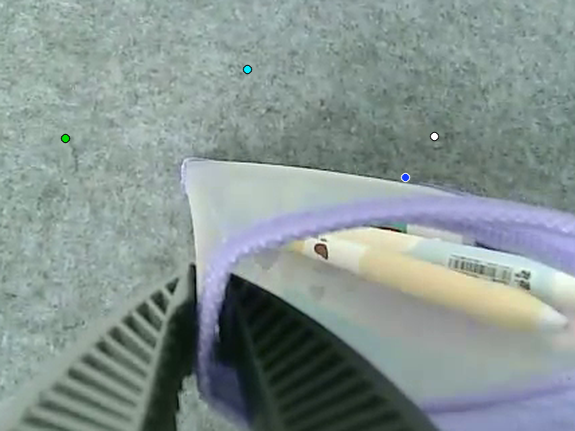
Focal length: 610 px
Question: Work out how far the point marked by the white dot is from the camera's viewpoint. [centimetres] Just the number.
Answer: 34.1

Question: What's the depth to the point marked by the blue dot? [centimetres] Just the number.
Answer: 33.4

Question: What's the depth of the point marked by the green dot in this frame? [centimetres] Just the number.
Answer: 29.5

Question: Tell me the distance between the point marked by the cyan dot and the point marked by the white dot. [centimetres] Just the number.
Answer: 11.0

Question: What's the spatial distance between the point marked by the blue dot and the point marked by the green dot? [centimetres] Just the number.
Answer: 18.0

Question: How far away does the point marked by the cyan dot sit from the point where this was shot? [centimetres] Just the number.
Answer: 32.1

